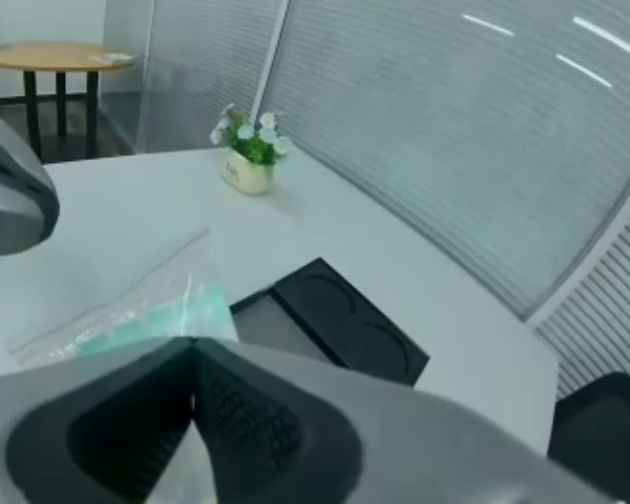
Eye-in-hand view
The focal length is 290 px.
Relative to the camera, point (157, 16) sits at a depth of 1.25 m.
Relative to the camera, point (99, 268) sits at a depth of 0.34 m.
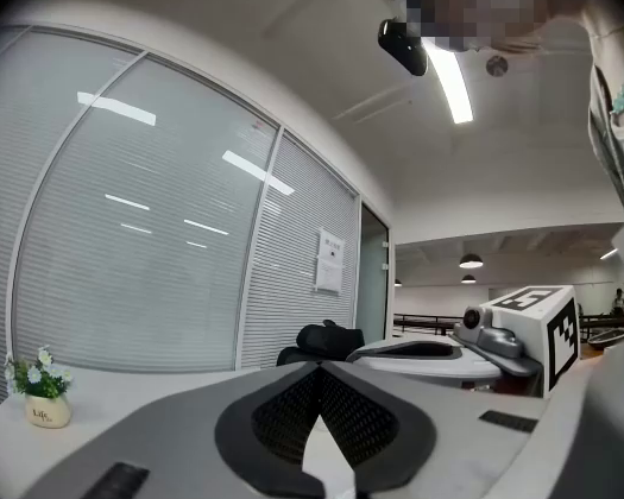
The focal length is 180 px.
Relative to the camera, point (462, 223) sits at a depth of 2.08 m.
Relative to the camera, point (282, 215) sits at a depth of 1.24 m.
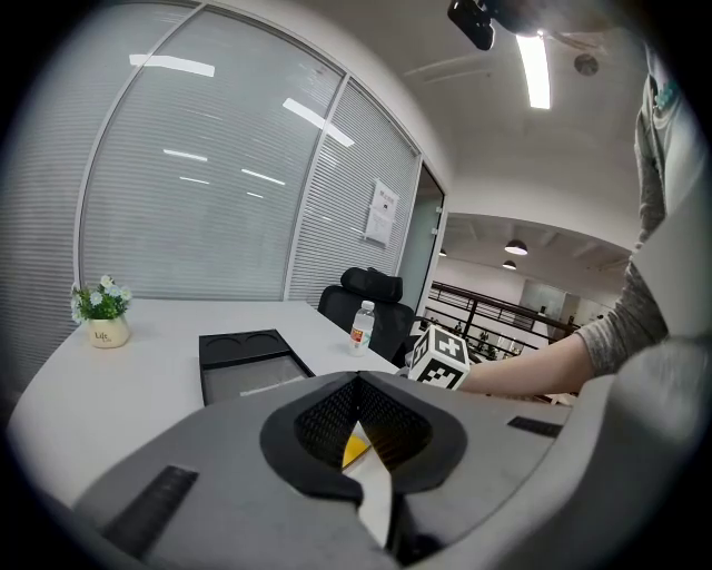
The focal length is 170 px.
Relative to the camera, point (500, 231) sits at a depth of 3.34 m.
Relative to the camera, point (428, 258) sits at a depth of 2.43 m.
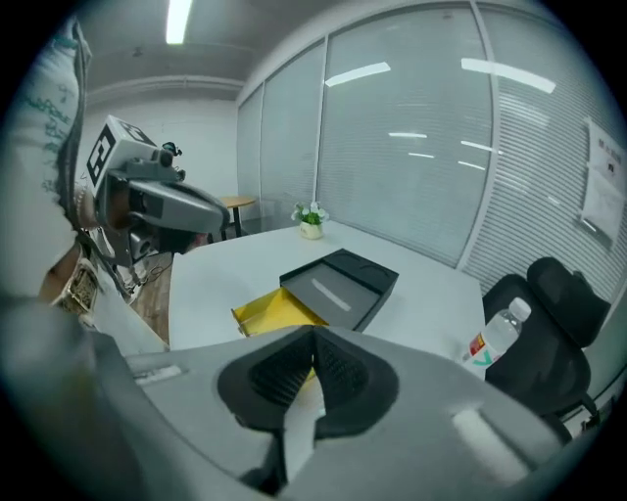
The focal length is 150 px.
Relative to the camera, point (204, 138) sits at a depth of 1.98 m.
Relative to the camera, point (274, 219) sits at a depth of 1.89 m.
